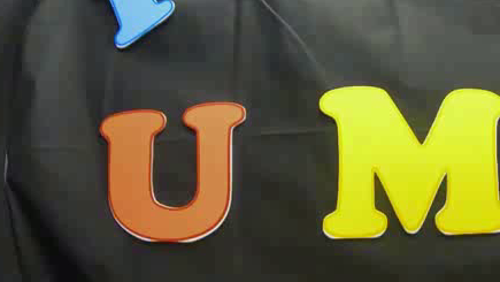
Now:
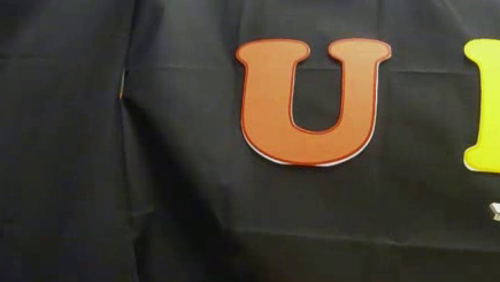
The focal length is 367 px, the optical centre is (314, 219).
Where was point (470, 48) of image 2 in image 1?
[326, 101]
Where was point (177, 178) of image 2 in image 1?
[63, 255]
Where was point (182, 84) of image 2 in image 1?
[55, 163]
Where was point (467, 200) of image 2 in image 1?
[333, 268]
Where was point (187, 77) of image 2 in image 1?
[59, 156]
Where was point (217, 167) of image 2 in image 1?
[93, 244]
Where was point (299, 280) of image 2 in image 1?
out of view
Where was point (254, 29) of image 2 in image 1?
[117, 99]
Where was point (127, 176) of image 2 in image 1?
[23, 253]
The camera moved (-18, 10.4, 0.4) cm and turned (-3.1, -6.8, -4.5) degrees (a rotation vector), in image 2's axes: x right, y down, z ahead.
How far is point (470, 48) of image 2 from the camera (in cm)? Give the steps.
Match in image 1: (326, 101)
Lens distortion: too large to triangulate
Depth by eye ≈ 58.0 cm
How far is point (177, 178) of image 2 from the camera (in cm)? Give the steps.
Match in image 1: (63, 255)
Lens distortion: too large to triangulate
Depth by eye ≈ 70.5 cm
